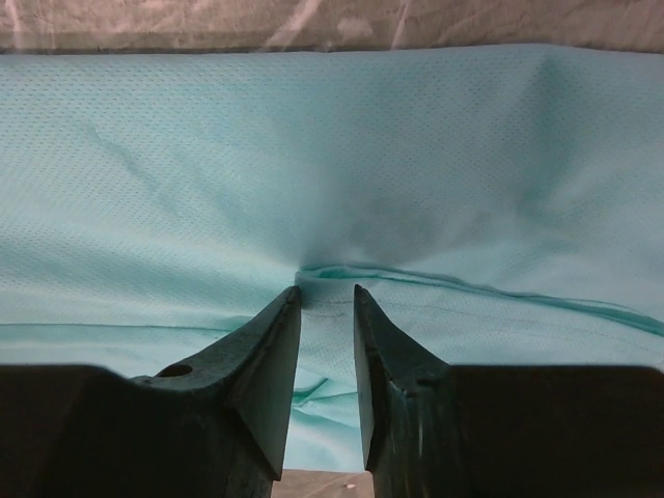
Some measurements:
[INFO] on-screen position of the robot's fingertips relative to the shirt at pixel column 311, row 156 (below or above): below
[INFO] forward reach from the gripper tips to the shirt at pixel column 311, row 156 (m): 0.027
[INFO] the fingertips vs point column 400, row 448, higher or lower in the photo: higher
